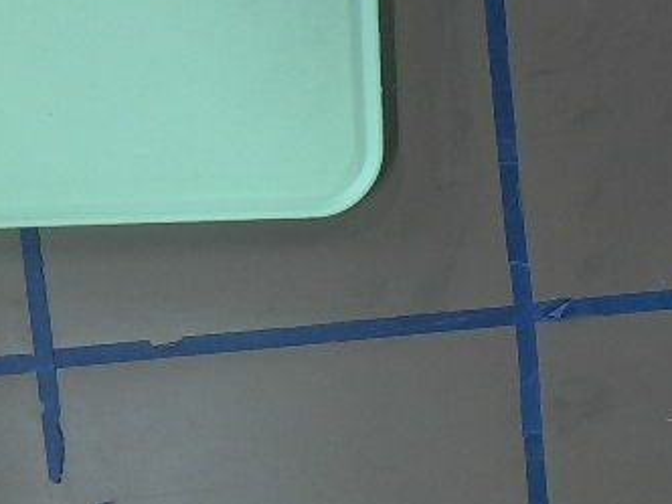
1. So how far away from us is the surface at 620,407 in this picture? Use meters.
0.469
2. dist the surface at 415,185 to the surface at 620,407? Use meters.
0.156
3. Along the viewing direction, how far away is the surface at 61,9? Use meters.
0.491
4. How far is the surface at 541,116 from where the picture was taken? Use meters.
0.471
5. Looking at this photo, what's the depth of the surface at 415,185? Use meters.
0.478
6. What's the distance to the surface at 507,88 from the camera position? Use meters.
0.473
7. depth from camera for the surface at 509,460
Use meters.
0.475
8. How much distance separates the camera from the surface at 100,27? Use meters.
0.490
